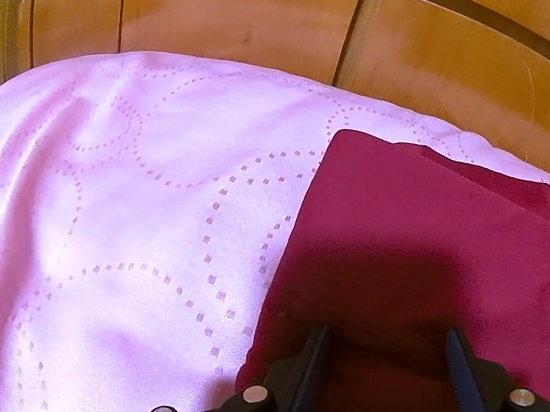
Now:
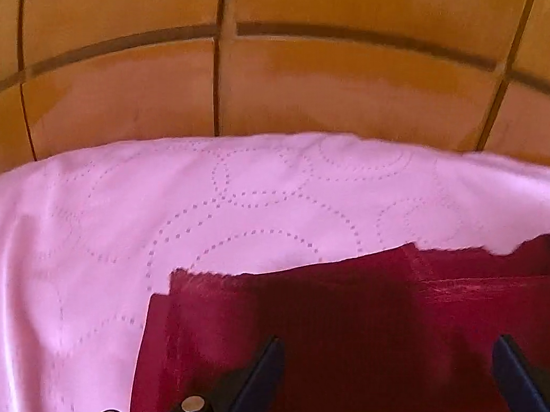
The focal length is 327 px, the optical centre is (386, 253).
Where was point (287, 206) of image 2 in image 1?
hidden
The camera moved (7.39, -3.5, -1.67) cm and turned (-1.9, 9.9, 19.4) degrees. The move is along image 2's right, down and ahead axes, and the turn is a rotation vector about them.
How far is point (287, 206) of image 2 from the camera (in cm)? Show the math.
Match in image 1: hidden, so can't triangulate
Depth ≈ 26.6 cm
